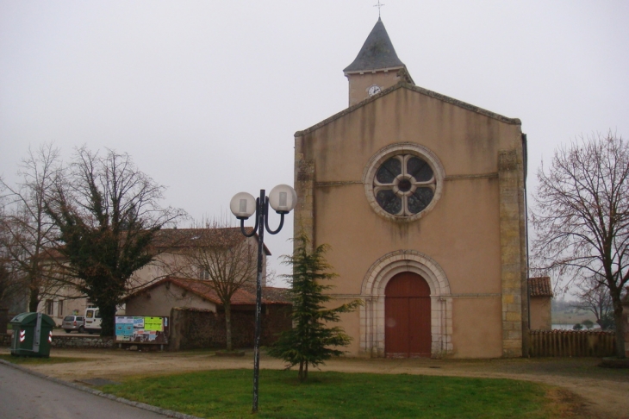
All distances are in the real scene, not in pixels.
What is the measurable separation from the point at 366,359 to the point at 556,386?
7989mm

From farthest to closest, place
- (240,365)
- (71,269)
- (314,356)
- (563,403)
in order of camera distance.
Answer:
1. (71,269)
2. (240,365)
3. (314,356)
4. (563,403)

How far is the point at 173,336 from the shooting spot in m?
27.6

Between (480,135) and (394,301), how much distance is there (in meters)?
6.30

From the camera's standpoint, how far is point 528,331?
66.1ft

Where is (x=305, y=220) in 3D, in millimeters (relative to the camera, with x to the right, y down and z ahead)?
(-317, 378, 22078)

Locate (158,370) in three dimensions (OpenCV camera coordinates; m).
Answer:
(-4.35, 4.49, 17.59)

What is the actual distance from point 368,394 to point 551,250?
9597 millimetres

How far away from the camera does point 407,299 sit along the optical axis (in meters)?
21.2

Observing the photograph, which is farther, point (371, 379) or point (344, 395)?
point (371, 379)

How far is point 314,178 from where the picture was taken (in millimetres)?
22484

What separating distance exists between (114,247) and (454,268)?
53.8 feet

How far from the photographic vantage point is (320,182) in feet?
73.8

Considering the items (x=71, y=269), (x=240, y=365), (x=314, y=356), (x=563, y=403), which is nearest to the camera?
(x=563, y=403)

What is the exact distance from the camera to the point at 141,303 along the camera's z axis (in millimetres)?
31969

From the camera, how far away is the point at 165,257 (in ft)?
160

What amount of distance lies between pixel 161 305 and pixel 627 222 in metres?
21.9

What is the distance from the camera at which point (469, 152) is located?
69.6 ft

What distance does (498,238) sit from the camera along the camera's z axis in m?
20.5

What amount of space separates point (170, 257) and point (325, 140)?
2819 centimetres

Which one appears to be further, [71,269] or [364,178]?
[71,269]

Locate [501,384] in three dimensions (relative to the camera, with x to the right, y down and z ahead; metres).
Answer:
(3.95, 3.69, 13.25)

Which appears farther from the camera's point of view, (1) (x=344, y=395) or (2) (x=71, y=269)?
(2) (x=71, y=269)
